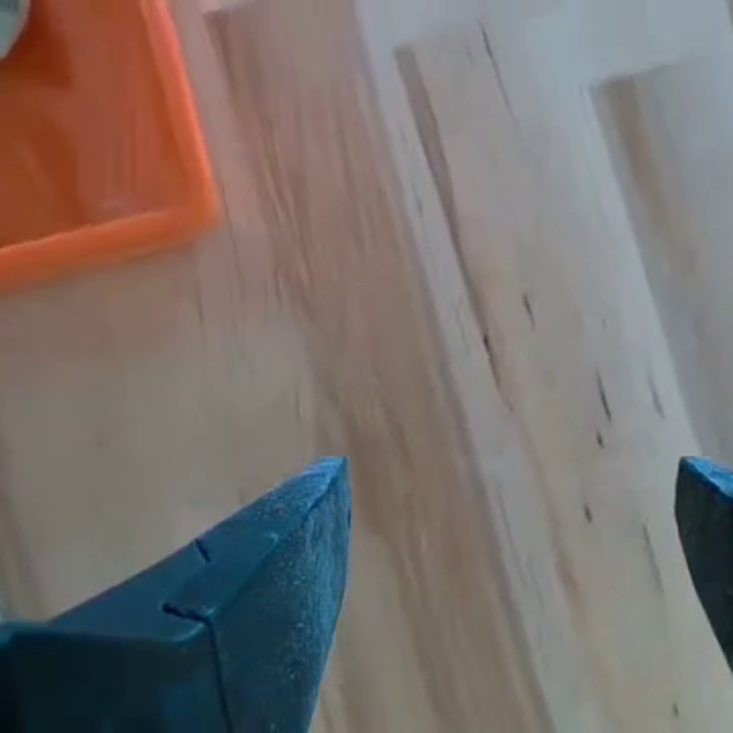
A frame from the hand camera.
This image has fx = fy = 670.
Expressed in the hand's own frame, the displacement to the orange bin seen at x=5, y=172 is 4.9 inches to the left, 1.8 inches up and 2.9 inches forward.
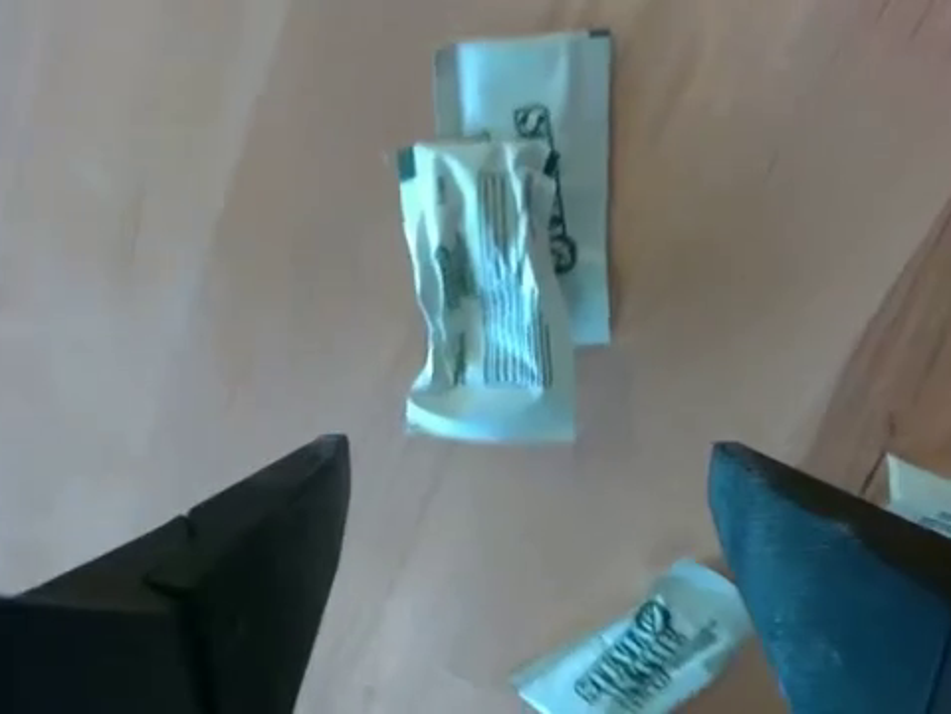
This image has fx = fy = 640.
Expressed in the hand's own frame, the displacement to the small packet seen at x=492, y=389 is 0.3 inches to the left, 0.2 inches up and 1.1 inches forward.
